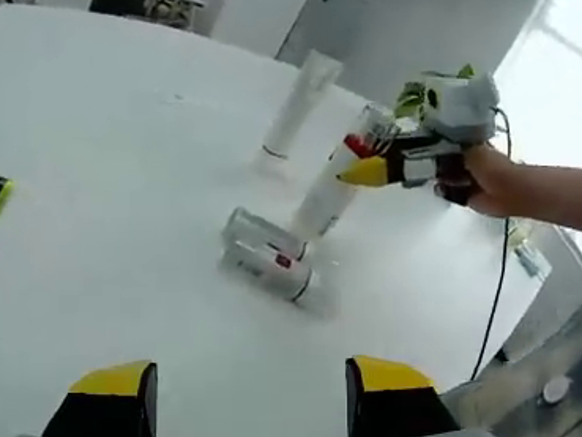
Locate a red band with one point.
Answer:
[275, 259]

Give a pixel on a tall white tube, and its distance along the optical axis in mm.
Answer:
(302,104), 419 mm

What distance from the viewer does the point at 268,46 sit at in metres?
2.76

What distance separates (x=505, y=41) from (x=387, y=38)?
1.14m

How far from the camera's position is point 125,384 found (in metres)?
0.08

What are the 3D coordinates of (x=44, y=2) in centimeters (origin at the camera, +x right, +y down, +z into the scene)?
(-149.2, -138.0, 133.1)

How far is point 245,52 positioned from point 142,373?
116.0 centimetres

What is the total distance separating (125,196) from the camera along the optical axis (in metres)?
0.30

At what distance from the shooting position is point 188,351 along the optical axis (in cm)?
22.7

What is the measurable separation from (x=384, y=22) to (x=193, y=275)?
10.570 feet

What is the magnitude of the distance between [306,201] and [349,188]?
0.06 m

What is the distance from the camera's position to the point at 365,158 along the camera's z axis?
32.9cm

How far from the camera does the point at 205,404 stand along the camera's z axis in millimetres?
202

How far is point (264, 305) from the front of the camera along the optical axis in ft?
0.98

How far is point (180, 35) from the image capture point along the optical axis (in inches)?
34.43

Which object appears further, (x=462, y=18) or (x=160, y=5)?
(x=160, y=5)

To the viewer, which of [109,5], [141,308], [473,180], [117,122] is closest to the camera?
[141,308]

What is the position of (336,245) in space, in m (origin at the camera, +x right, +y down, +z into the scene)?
(0.060, 0.035, 0.433)

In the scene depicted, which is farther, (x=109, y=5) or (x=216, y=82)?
(x=109, y=5)
